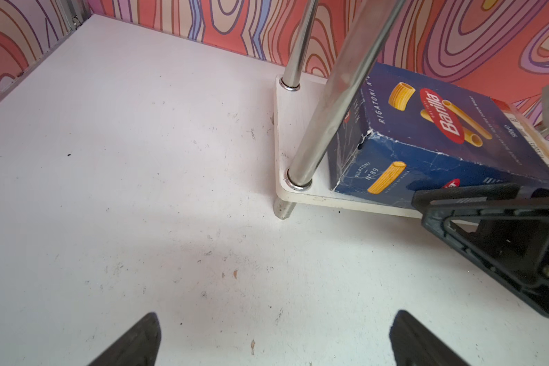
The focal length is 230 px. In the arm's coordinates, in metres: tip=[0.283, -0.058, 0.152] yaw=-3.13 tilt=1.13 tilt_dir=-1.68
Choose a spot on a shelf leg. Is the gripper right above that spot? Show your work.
Shelf leg: at (384, 2)
Spot straight below the gripper: (229, 357)
Gap right in the image ≈ 0.038 m
Gap up in the image ≈ 0.128 m
Image right, in the arm's axes = (cos(yaw), sin(yaw)) = (cos(-3.13), sin(-3.13)) = (-1.000, -0.012)
Image up, in the arm's axes = (-sin(yaw), cos(yaw)) = (0.012, -1.000)
Move = gap right × image right + gap up × image up = 0.038 × (-1.000, -0.012) + 0.128 × (0.012, -1.000) = (-0.036, -0.128) m
Goal = tip + move = (0.283, -0.058) + (-0.036, -0.128) = (0.247, -0.186) m
Distance to move = √((-0.036)² + (-0.128)²) = 0.133 m
Lined up (within 0.02 m)? 0.133 ≥ 0.02, so no
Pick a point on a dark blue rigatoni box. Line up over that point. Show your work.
Dark blue rigatoni box: at (423, 134)
Spot straight below the gripper: (229, 357)
Gap right in the image ≈ 0.138 m
Gap up in the image ≈ 0.147 m
Image right, in the arm's axes = (cos(yaw), sin(yaw)) = (cos(-3.13), sin(-3.13)) = (-1.000, -0.012)
Image up, in the arm's axes = (-sin(yaw), cos(yaw)) = (0.012, -1.000)
Move = gap right × image right + gap up × image up = 0.138 × (-1.000, -0.012) + 0.147 × (0.012, -1.000) = (-0.136, -0.149) m
Goal = tip + move = (0.283, -0.058) + (-0.136, -0.149) = (0.147, -0.207) m
Distance to move = √((-0.136)² + (-0.149)²) = 0.202 m
Lined up before moving (within 0.02 m)? 0.202 ≥ 0.02, so no
